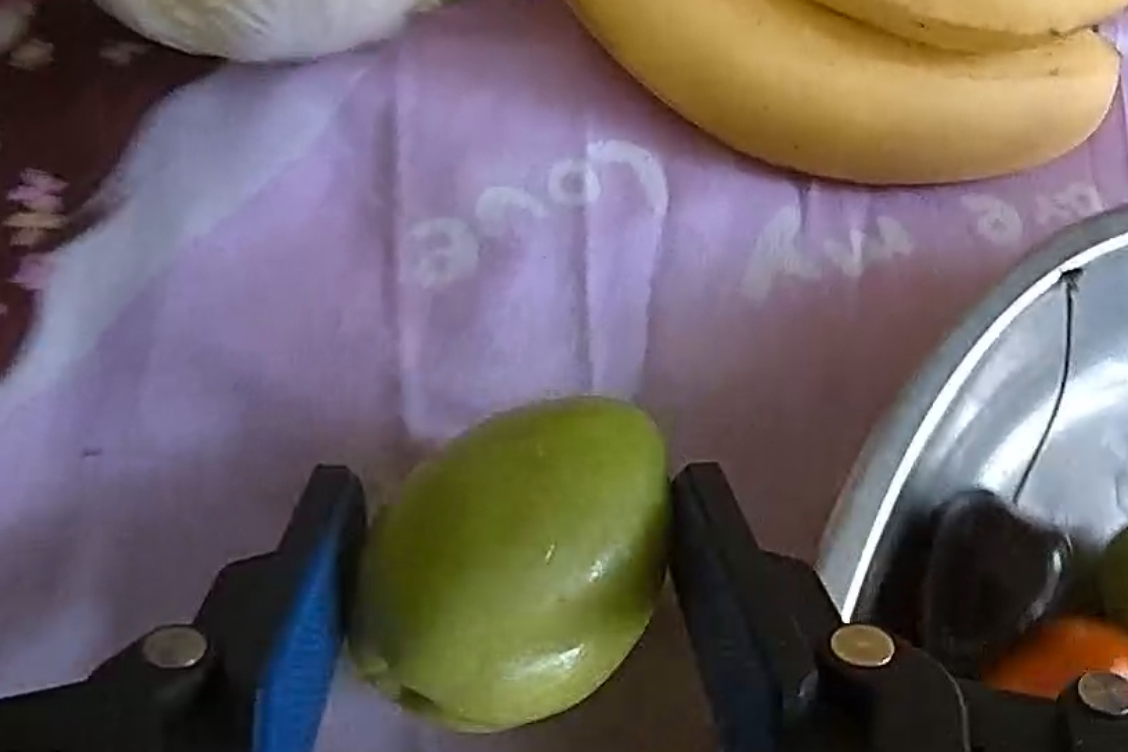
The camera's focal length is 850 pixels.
- Can you tell me if the green fruit @ (516, 564) is narrow enough for a gripper that opens to 2 centimeters?
- No
- With respect to the green fruit @ (516, 564), is the dark cherry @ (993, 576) on the right or the left as seen in the photo?
- Right
